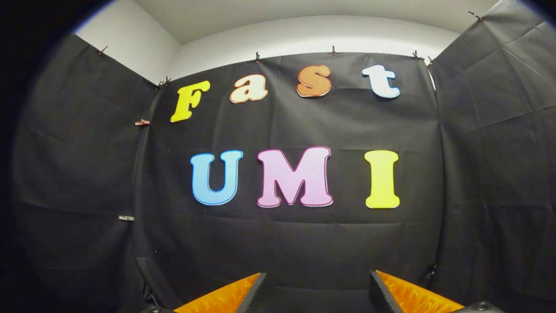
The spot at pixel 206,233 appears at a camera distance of 100.3 centimetres.
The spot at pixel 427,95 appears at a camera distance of 94.5 centimetres.
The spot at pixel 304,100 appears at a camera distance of 112.1 centimetres.
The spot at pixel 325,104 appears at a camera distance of 107.8 centimetres.
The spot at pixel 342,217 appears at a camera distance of 84.1 centimetres.
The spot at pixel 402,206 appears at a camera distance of 78.1 centimetres.
